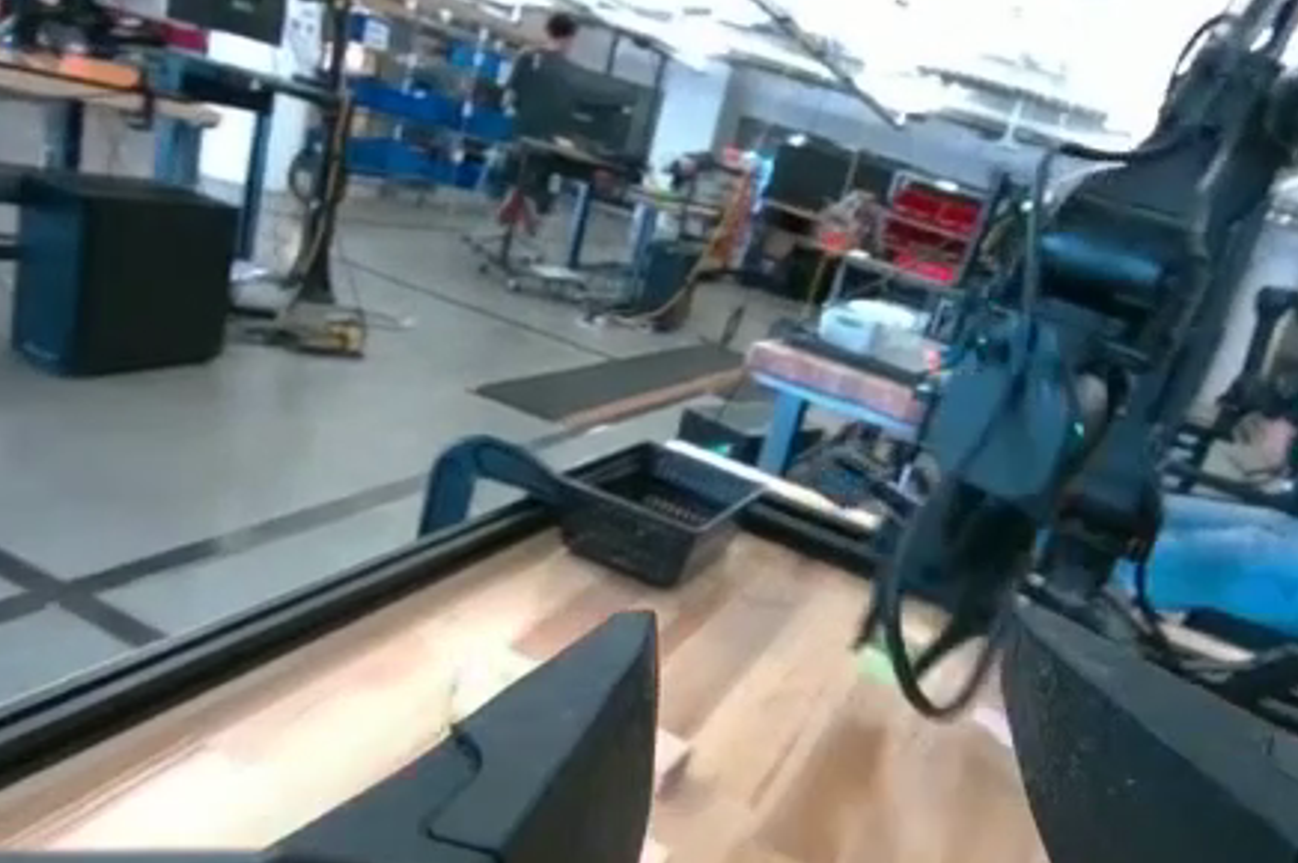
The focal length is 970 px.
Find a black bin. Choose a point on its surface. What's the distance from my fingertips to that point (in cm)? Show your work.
Where the fingertips would meet: pixel (846, 660), depth ≈ 11.0 cm
Black bin: pixel (126, 239), depth ≈ 282.9 cm
Ahead = object depth - fingertip depth = 282.9 - 11.0 = 271.9 cm
Right of the fingertips ≈ -187.7 cm
Down from the fingertips ≈ -76.5 cm
Distance = sqrt(ahead^2 + right^2 + down^2) = sqrt(271.9^2 + (-187.7)^2 + (-76.5)^2) = 339.1 cm
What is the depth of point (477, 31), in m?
4.631
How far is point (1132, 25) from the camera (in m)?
4.071
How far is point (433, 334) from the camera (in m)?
4.370
